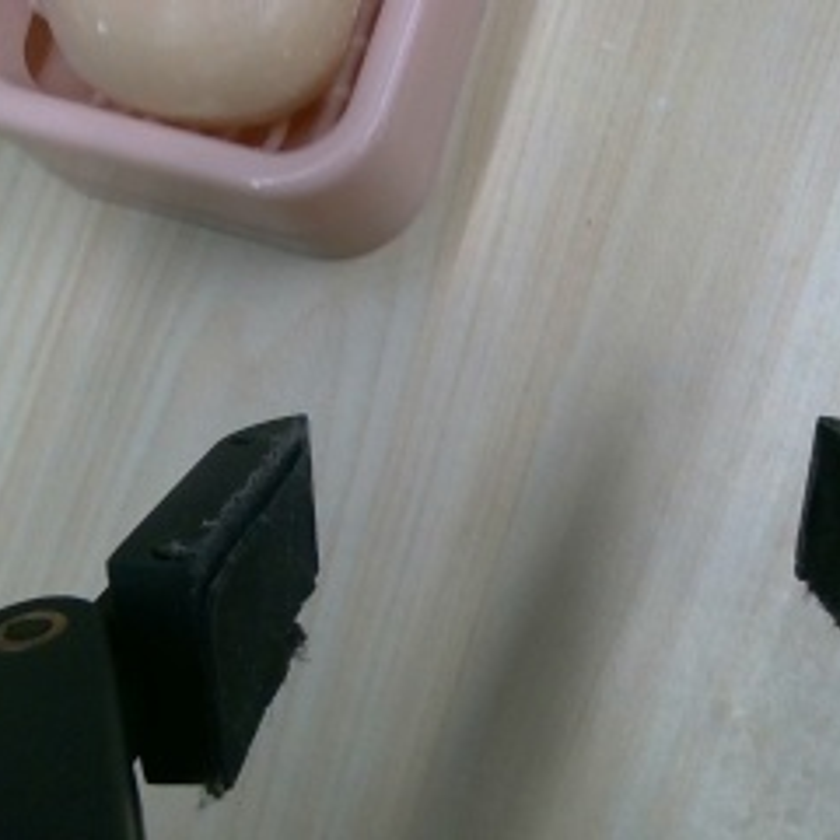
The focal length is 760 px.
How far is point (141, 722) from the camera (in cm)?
6.9
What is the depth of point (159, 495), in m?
0.15
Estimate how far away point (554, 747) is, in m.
0.15
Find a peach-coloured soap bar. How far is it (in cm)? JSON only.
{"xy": [211, 61], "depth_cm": 11.9}
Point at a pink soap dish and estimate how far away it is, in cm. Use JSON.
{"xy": [309, 183], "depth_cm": 12.2}
